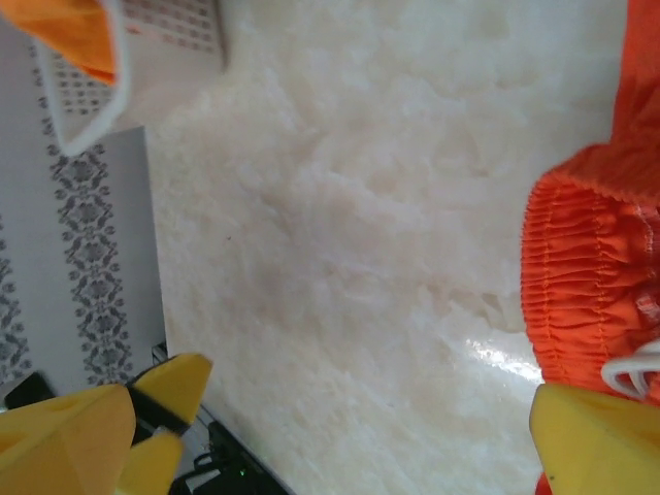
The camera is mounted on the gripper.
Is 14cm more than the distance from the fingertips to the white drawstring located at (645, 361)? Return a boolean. true
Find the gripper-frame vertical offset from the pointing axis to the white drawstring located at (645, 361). down: 2.0cm
